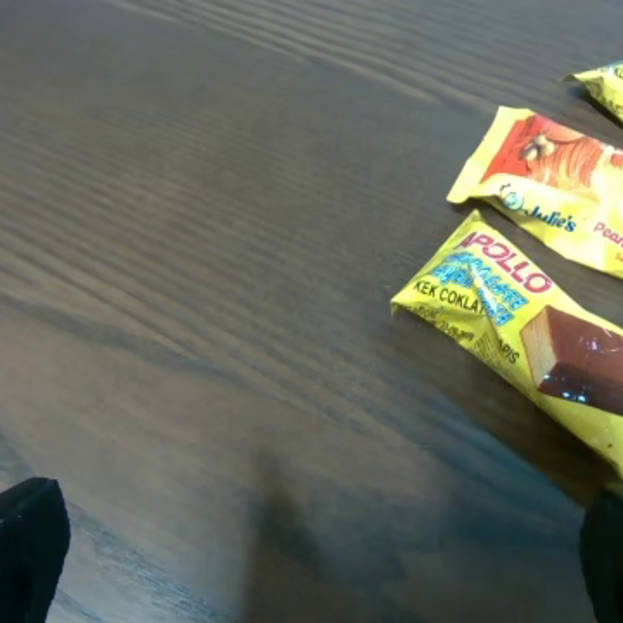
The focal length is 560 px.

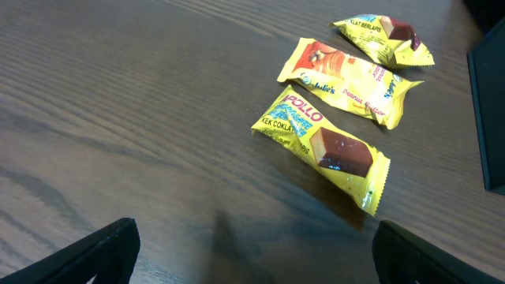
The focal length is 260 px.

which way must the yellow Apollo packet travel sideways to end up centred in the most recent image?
Left.
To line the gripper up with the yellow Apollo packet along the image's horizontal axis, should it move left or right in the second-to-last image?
Right.
